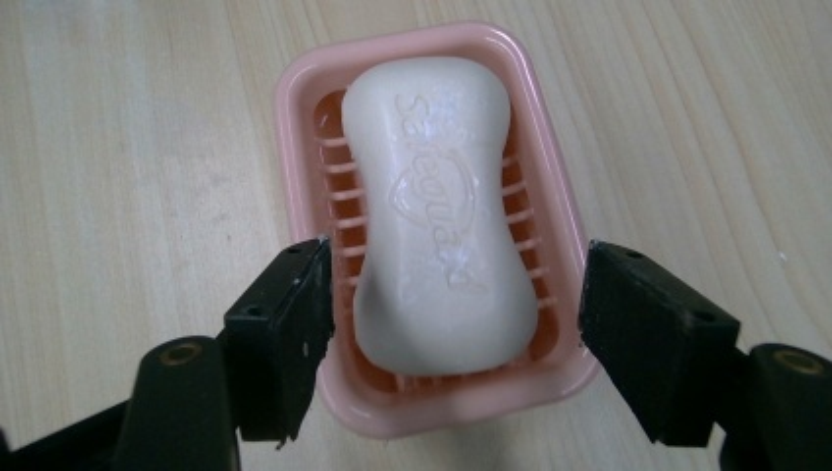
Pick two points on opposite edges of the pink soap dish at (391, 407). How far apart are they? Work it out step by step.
Physical size ≈ 12.0 cm
Edges: (403, 34), (470, 421)
Apparent size = √((470 − 403)² + (421 − 34)²) = 393 px
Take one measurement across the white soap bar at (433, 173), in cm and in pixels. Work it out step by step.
Physical size ≈ 9.0 cm
Edges: (424, 57), (451, 374)
Apparent size = √((451 − 424)² + (374 − 57)²) = 318 px
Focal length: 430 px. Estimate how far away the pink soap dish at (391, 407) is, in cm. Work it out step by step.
Depth = focal length × physical size ÷ apparent size = 430 × 12.0 ÷ 393 = 13.1 cm
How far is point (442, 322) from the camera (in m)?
0.109
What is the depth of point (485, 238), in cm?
11.2
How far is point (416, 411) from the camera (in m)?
0.119
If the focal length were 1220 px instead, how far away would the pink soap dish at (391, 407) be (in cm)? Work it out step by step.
Depth = focal length × physical size ÷ apparent size = 1220 × 12.0 ÷ 393 = 37.3 cm
